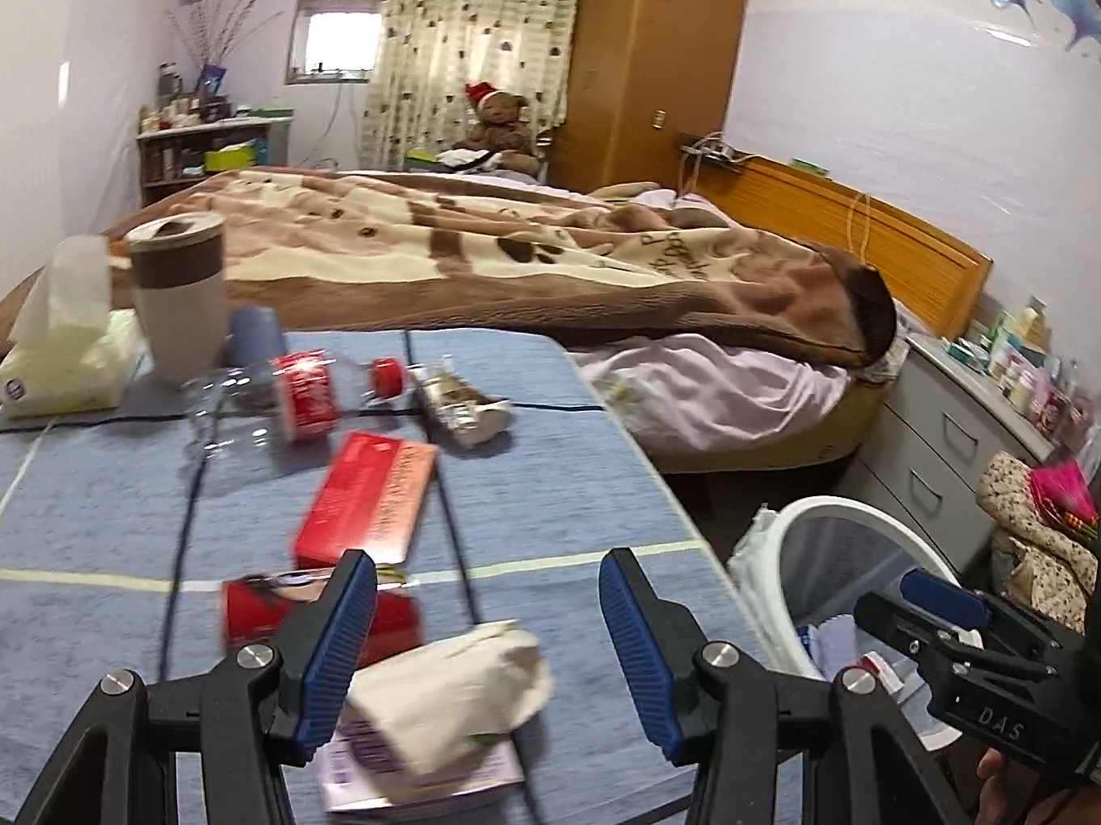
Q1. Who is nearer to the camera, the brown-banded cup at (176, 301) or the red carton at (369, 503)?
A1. The red carton, it seems.

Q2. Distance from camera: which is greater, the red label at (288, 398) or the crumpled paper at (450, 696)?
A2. The farther one is the red label.

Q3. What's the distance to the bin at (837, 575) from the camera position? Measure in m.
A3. It's about 0.373 meters away.

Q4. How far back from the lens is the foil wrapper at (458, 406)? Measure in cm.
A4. It's 35.4 centimeters away.

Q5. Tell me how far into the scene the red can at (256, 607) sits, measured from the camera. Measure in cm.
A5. It's about 17.1 centimeters away.

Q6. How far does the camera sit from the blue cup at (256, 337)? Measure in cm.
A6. The blue cup at (256, 337) sits about 39.5 centimeters away.

